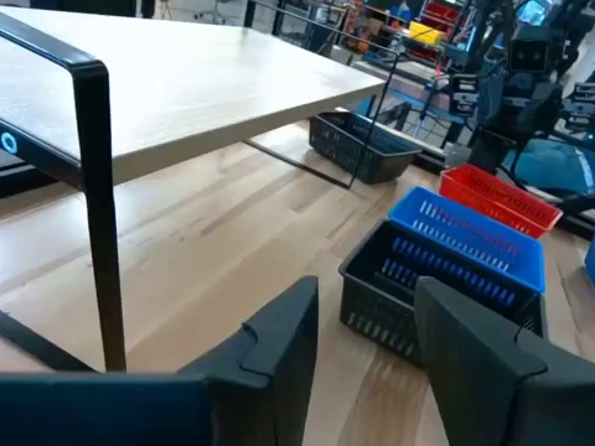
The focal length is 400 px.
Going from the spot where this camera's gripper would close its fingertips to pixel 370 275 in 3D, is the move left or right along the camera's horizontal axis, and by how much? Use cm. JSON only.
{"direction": "right", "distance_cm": 4.7}

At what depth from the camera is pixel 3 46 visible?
0.706 ft

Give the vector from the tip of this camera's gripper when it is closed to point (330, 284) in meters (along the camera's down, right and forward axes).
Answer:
(0.035, 0.009, 0.252)

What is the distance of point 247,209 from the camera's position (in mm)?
433

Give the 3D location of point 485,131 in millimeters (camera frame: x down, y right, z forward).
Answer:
(-140, 288, 589)

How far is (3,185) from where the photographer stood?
35.9 centimetres

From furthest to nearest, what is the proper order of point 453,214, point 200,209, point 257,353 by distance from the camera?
point 453,214, point 200,209, point 257,353

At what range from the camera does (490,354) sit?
0.209ft

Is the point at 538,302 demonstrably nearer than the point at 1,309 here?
No

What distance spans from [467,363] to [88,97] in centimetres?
12.5

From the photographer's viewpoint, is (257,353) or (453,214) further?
(453,214)

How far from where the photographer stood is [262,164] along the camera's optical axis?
21.39 inches

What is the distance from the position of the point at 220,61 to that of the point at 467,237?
31.8 cm

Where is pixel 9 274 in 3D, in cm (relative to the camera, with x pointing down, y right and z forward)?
(3.4, -19.1, 28.6)

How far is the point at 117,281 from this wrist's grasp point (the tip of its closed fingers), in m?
0.115

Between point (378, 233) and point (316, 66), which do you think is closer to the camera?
point (378, 233)

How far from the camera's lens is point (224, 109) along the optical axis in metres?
0.225

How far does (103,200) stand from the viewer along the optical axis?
0.146 m

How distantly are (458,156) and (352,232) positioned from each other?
1.215 ft

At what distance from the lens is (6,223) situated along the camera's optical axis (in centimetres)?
32.7

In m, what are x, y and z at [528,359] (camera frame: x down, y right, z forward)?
(0.022, 0.036, 0.059)

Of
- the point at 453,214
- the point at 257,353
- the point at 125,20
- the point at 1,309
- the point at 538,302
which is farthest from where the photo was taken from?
the point at 453,214

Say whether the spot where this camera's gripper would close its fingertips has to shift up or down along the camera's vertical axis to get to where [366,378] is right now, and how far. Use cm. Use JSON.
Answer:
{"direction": "down", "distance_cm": 9.0}

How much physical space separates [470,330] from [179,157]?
0.145m

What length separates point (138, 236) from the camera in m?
0.352

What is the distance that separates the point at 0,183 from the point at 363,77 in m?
0.353

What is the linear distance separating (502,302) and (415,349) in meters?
0.112
